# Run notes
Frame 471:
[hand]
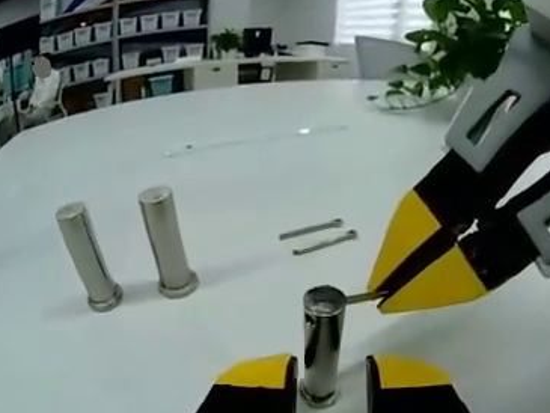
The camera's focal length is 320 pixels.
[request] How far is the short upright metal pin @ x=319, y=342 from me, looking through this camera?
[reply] 3.9 inches.
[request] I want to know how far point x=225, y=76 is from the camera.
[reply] 103.7 inches.
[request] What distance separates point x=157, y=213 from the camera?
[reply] 6.3 inches.
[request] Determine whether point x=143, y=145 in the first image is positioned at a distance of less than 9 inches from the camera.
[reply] No.
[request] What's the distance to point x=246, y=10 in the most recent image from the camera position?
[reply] 178.3 inches.
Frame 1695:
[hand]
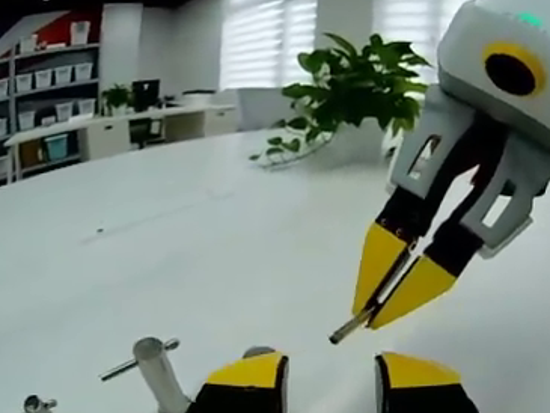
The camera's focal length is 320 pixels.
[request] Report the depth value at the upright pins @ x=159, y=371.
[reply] 6.0 inches.
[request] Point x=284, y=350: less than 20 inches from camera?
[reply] Yes.
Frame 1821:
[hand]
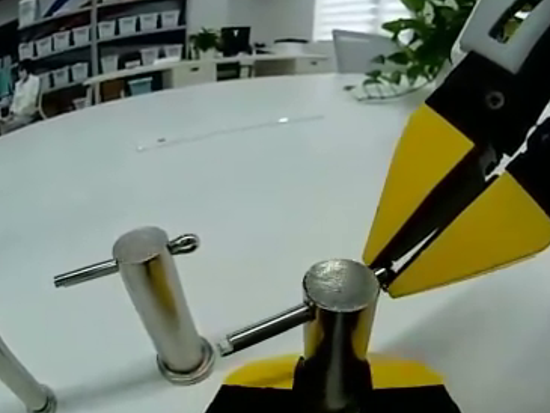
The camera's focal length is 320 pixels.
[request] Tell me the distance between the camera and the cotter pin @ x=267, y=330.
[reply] 3.0 inches.
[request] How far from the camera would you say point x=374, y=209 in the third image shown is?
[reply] 9.3 inches.
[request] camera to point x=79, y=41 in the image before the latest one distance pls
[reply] 147.0 inches.
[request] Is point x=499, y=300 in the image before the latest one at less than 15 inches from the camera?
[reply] Yes.
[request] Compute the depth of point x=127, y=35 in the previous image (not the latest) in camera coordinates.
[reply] 170.0 inches.
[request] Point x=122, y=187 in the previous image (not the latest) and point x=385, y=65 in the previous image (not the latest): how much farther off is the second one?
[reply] 4.2 inches.
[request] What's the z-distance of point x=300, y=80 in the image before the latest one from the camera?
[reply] 124.9 inches.
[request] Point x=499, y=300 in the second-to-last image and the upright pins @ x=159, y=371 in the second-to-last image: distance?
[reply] 12.9 inches.
